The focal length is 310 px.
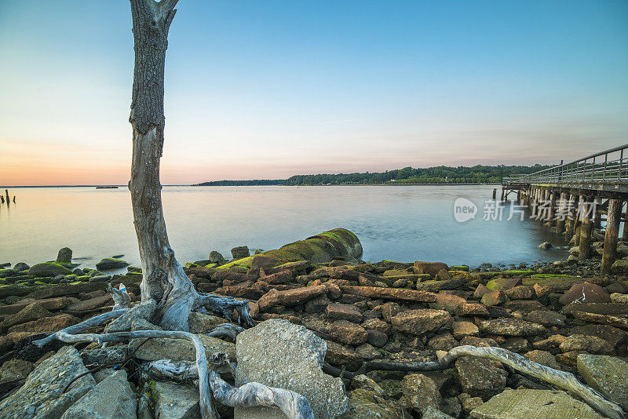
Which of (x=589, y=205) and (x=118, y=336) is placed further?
(x=589, y=205)

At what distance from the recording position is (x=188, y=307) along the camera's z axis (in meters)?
4.20

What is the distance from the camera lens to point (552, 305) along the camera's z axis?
19.6ft

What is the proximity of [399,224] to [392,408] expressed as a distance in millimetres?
26557

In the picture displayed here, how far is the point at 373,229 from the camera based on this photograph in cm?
2570

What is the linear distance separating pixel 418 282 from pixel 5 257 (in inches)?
867

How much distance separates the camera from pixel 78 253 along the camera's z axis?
720 inches

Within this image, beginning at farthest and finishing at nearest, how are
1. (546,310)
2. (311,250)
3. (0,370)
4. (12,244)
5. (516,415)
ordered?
(12,244)
(311,250)
(546,310)
(0,370)
(516,415)

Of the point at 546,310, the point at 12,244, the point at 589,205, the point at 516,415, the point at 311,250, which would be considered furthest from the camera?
the point at 12,244

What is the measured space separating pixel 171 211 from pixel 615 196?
44.1 m

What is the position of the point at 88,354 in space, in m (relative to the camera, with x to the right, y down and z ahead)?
(-2.24, 1.44, 3.07)

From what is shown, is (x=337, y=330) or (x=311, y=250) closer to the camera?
(x=337, y=330)

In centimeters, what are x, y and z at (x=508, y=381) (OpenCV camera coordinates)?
(209, 186, 333)

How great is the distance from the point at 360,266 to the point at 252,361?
6.69 meters

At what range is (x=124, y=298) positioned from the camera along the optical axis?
436 centimetres

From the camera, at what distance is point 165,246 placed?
14.1 ft

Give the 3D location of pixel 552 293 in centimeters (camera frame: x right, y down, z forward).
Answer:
(485, 170, 630)

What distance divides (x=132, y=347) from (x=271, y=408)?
5.69 ft

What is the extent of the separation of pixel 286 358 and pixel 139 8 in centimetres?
446

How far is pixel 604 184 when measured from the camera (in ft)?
43.1

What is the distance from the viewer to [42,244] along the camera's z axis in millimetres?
20812

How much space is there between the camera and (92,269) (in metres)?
14.0

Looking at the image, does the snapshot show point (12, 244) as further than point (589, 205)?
Yes
